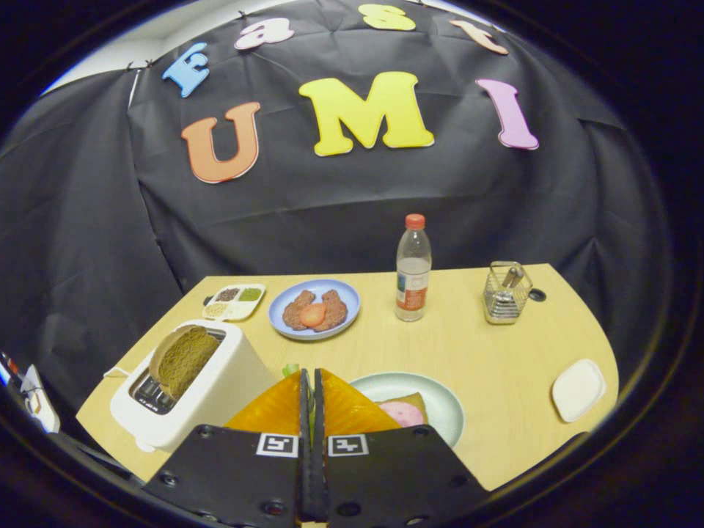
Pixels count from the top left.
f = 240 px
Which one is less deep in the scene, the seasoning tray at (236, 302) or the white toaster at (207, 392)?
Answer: white toaster
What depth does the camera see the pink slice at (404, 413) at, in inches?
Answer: 9.4
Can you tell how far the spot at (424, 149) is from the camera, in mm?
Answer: 596
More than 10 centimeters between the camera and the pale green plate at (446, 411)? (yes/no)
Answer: Yes
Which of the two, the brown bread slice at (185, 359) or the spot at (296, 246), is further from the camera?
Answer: spot at (296, 246)
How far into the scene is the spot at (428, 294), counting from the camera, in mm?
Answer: 544
